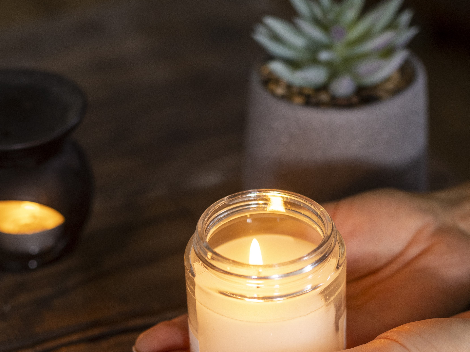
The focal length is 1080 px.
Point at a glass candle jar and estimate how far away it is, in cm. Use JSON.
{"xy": [263, 282], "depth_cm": 43.0}
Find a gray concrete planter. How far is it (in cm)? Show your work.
Position in the image: (337, 142)
Endpoints: (246, 148), (427, 138)
Span in pixels = sqrt((427 - 246)**2 + (148 - 138)**2) = 181 px
Physical span ~ 9.5 cm
Depth = focal length * physical span / span in pixels = 1080 * 9.5 / 181 = 56.7 cm
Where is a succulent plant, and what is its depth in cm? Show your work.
Position in the image: (337, 40)
Endpoints: (256, 41), (417, 31)
Span in pixels = sqrt((417 - 256)**2 + (41 - 31)**2) = 161 px
Physical span ~ 8.4 cm
Depth = focal length * physical span / span in pixels = 1080 * 8.4 / 161 = 56.3 cm
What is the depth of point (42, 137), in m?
0.504
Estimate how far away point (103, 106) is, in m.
0.692
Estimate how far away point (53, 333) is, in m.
0.534
